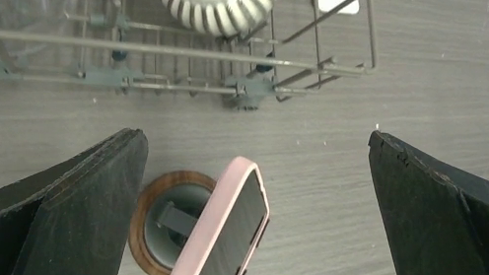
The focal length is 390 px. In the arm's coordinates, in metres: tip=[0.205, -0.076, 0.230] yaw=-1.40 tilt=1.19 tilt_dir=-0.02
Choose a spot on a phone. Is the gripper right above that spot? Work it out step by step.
Phone: at (210, 267)
Where the gripper would land: (150, 168)
Error right in the image: about 0.003 m
Error up in the image: about -0.056 m
Image right, in the arm's axes = (cos(yaw), sin(yaw)) = (cos(-1.40), sin(-1.40)) = (0.170, -0.985)
Image up, in the arm's axes = (-sin(yaw), cos(yaw)) = (0.985, 0.170)
Move = error right * image right + error up * image up = 0.003 * (0.170, -0.985) + (-0.056) * (0.985, 0.170) = (-0.055, -0.012) m
Goal = tip + move = (0.205, -0.076) + (-0.055, -0.012) = (0.150, -0.088) m
Distance to move = sqrt((-0.055)^2 + (-0.012)^2) = 0.056 m
Lined up (within 0.02 m)? 0.056 >= 0.02, so no
